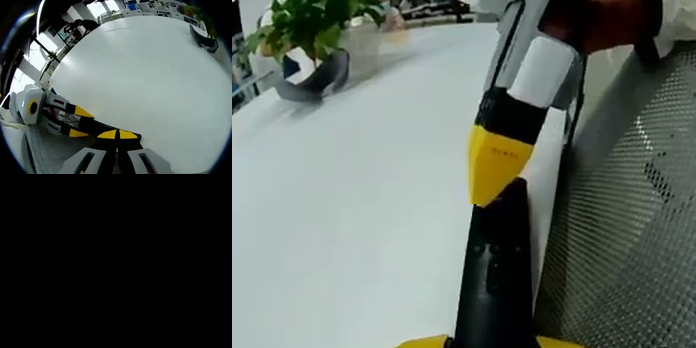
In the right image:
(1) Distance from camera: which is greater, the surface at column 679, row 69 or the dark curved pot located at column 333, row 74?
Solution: The dark curved pot located at column 333, row 74.
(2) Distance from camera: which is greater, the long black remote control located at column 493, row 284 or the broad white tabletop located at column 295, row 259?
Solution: The broad white tabletop.
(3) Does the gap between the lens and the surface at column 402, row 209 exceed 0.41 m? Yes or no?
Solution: No.
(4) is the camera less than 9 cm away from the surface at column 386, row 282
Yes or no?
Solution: No.
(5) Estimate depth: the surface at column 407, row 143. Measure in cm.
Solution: ~28.1 cm.
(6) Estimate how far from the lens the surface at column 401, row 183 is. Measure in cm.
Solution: ~22.8 cm.
